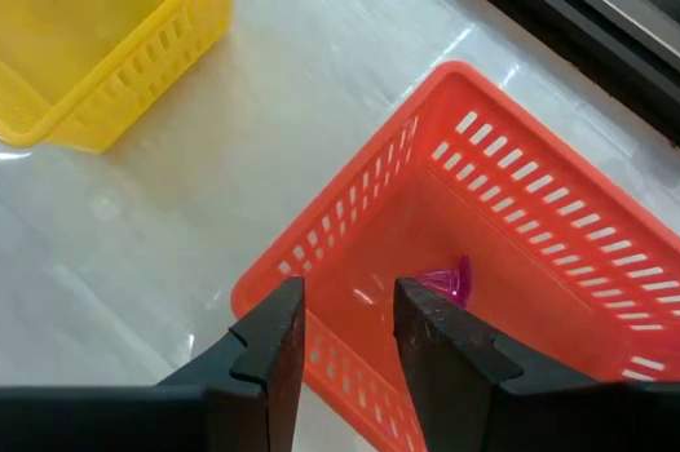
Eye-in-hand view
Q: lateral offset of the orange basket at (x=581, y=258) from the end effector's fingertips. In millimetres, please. Right 95 millimetres.
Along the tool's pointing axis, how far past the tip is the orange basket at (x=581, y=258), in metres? 0.059 metres.
